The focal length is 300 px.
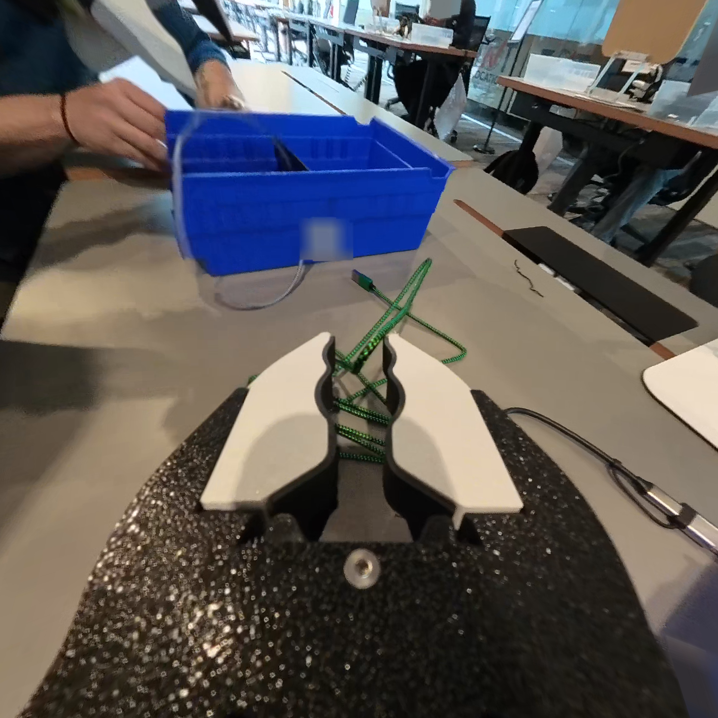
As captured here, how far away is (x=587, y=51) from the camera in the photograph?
3183 millimetres

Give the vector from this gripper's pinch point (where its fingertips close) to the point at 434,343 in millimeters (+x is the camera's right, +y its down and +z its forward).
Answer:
(74, -6, 152)

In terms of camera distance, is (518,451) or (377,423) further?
(377,423)

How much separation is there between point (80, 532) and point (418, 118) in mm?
3595

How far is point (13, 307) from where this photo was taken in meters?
0.27

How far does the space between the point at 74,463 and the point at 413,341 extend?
0.879ft

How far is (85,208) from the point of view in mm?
388

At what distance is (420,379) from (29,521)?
23.0 centimetres

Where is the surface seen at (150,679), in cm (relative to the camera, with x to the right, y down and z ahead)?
(-2.7, 4.1, 3.9)

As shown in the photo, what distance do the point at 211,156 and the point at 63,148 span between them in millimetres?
172

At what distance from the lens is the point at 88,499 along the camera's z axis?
6.97 inches

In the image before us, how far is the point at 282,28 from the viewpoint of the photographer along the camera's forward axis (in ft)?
15.22

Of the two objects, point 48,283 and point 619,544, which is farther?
point 48,283

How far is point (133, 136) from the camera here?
36.3cm

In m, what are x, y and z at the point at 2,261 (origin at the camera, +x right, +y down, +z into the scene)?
(-0.486, -0.133, 0.411)

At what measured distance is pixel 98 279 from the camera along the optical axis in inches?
11.93

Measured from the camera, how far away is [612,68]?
136.5 cm

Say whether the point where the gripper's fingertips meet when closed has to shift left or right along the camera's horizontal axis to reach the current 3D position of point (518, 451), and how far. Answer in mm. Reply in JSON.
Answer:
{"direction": "right", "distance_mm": 39}

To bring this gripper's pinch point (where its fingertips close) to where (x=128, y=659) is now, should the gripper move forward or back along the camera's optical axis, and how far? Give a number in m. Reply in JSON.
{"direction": "back", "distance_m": 0.104}

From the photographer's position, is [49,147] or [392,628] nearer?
[392,628]

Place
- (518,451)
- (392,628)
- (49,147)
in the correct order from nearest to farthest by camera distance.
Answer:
1. (392,628)
2. (518,451)
3. (49,147)

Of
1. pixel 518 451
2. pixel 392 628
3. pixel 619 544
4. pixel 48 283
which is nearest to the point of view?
pixel 392 628

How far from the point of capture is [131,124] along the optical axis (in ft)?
1.18

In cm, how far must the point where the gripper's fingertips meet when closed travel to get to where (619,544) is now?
21.5

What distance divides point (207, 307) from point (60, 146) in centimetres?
30.9

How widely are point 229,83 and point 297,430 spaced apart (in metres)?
0.75

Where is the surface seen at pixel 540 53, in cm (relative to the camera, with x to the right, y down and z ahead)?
(216.7, -364.4, 359.5)
